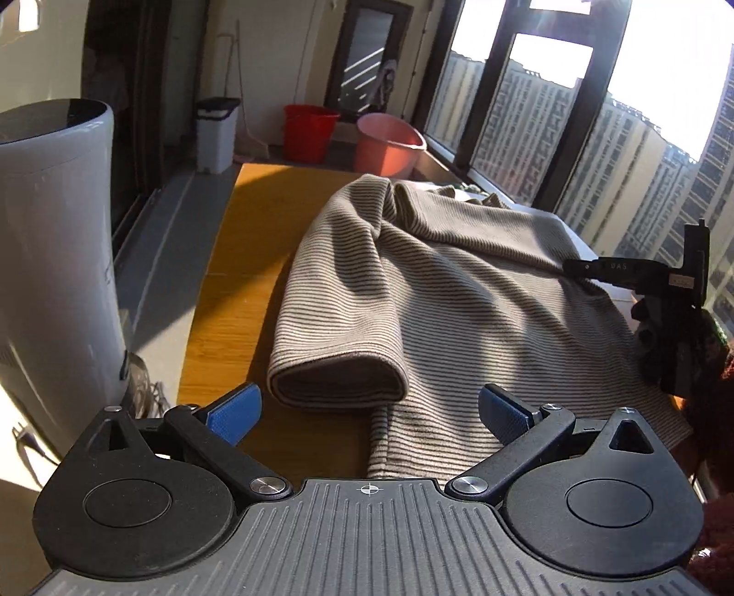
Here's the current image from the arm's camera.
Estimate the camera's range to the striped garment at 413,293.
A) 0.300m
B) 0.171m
A) 0.300m
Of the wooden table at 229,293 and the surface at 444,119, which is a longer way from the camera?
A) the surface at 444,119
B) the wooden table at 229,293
A) the surface at 444,119
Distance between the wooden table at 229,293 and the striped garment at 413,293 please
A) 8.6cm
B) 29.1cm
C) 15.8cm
C) 15.8cm
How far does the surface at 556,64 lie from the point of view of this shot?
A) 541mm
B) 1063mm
B) 1063mm
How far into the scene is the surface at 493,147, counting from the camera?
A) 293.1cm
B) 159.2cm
B) 159.2cm
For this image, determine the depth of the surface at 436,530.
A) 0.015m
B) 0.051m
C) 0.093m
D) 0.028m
B) 0.051m
